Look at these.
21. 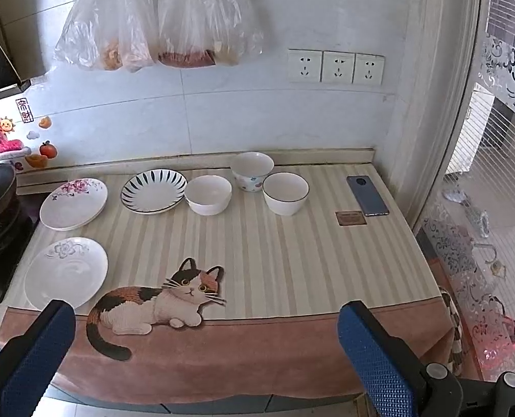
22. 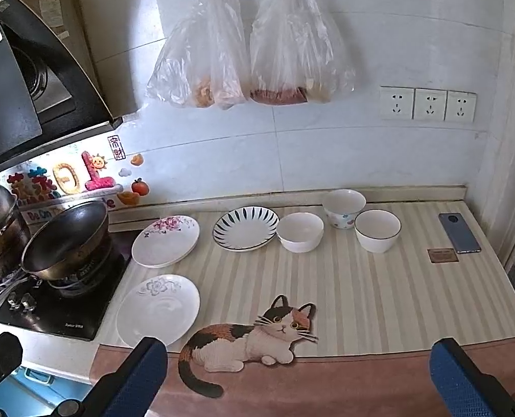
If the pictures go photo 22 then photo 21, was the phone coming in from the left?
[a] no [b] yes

[a]

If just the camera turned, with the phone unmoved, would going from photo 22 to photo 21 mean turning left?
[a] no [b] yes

[a]

